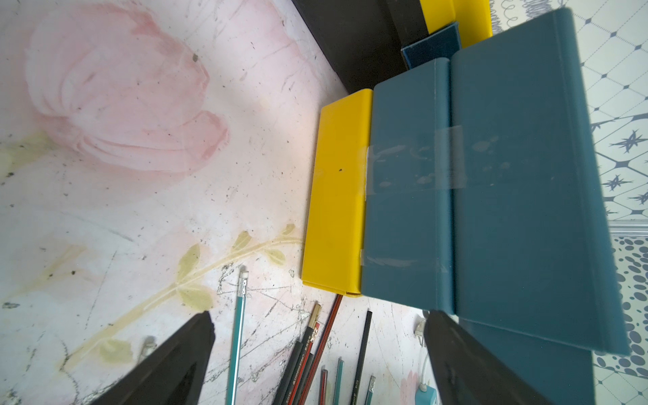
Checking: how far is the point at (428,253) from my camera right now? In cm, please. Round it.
Close to 17 cm.

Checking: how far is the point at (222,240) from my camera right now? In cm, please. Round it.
Close to 19 cm.

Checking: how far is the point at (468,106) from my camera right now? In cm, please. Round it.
Close to 18 cm.

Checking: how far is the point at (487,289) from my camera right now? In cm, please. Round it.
Close to 14 cm.

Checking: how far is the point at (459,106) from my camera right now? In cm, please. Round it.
Close to 18 cm.

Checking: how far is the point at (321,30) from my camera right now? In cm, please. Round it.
Close to 29 cm.

